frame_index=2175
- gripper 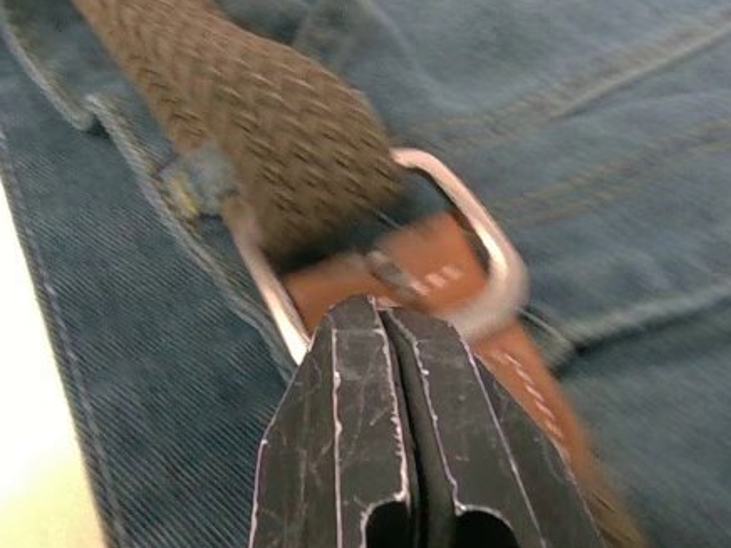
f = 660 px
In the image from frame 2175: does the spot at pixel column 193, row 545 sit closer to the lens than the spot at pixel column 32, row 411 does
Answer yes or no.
yes

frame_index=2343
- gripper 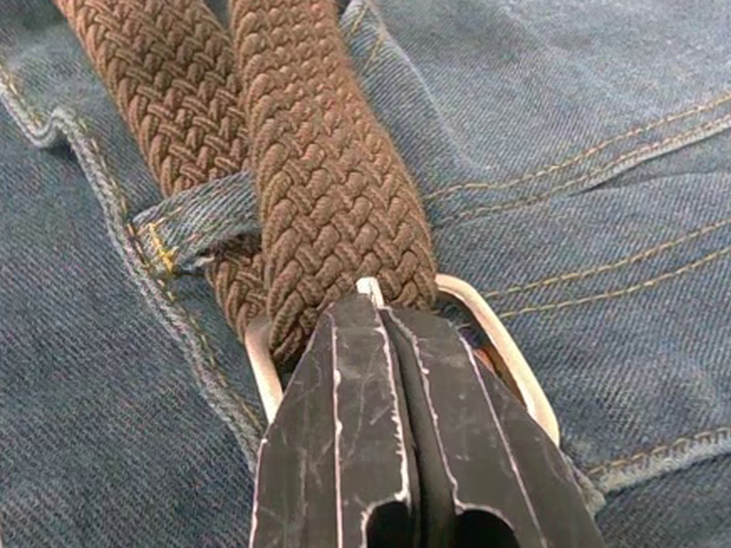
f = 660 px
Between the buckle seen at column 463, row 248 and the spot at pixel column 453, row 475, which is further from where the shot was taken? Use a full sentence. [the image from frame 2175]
Of the two, the spot at pixel column 453, row 475 and the buckle seen at column 463, row 248, the farther is the buckle seen at column 463, row 248.

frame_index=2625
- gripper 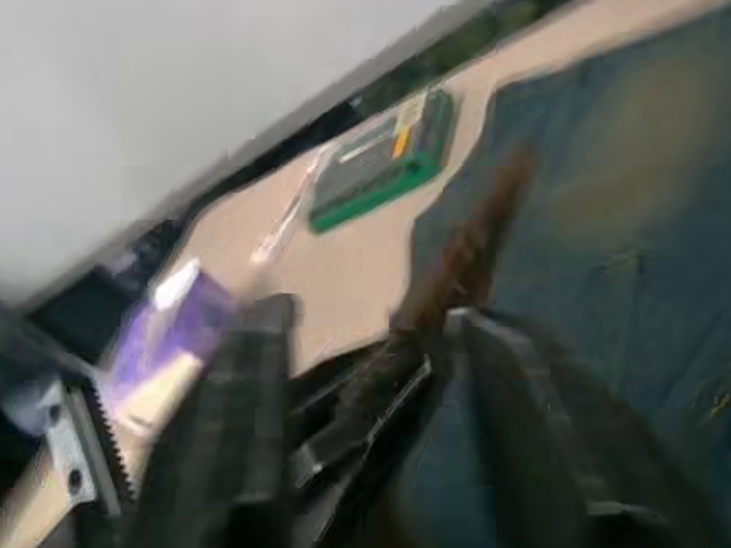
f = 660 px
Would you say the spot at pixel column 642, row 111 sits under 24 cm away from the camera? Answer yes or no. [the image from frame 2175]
yes

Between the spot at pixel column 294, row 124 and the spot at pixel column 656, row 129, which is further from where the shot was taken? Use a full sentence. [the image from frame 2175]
Checking the spot at pixel column 656, row 129 against the spot at pixel column 294, row 124, the farther from the camera turns out to be the spot at pixel column 656, row 129.

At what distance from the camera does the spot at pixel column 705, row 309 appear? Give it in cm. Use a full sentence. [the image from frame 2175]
Looking through the camera, the spot at pixel column 705, row 309 is about 14.2 cm away.

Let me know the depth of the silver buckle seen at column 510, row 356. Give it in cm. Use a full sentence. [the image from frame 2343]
Looking through the camera, the silver buckle seen at column 510, row 356 is about 11.3 cm away.

